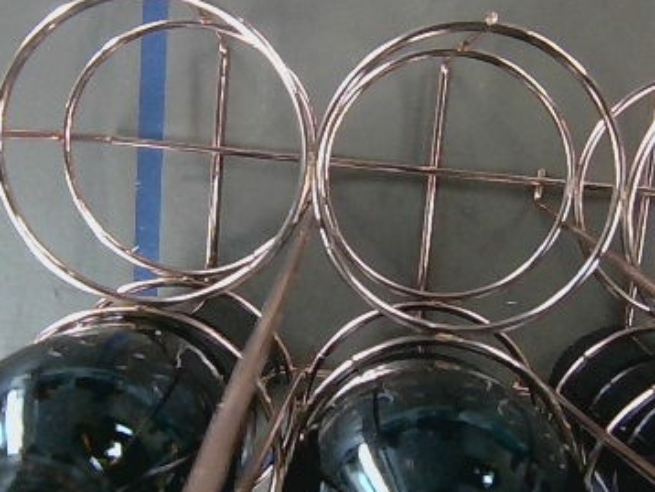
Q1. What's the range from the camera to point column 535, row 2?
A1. 0.332 meters

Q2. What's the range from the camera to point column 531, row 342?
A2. 0.349 meters

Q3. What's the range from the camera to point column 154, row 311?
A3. 0.241 meters

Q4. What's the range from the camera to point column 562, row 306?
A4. 0.346 meters

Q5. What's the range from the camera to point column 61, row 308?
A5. 0.359 meters

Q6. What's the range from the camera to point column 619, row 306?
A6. 0.344 meters

